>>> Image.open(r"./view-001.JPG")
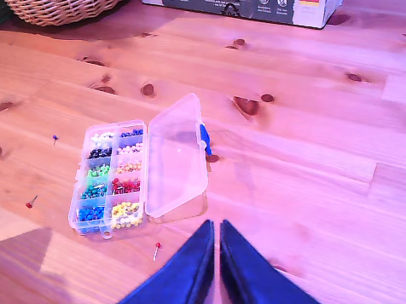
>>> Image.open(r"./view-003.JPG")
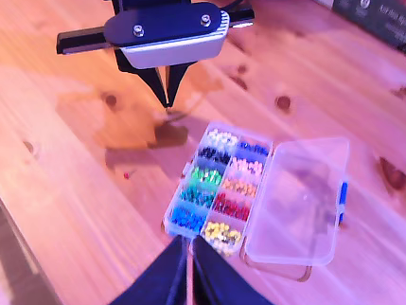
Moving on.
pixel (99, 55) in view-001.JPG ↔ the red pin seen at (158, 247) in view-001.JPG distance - 33.3cm
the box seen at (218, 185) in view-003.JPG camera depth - 37.3cm
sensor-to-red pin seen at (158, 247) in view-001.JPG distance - 32.9cm
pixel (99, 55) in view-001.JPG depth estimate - 55.5cm
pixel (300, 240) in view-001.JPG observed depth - 31.7cm
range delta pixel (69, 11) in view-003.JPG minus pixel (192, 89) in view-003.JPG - 7.7cm
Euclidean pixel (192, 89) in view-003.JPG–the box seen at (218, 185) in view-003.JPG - 13.9cm
